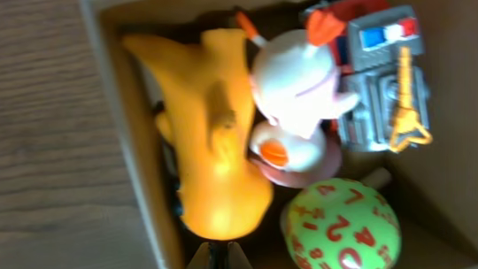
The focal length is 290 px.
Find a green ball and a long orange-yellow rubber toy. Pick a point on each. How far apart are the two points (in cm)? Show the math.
Green ball: pixel (342, 230), depth ≈ 16.3 cm
Long orange-yellow rubber toy: pixel (213, 147), depth ≈ 16.5 cm
Difference in the image plane ≈ 8.7 cm
Depth difference = 16.5 - 16.3 = 0.2 cm
Straight-line distance = √(difference in the image plane² + depth difference²) = √(8.7² + 0.2²) = 8.7 cm
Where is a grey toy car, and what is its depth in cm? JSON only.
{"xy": [386, 85], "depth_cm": 16.0}
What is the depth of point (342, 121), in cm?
18.1
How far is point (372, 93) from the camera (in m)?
0.16
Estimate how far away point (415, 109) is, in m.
0.16
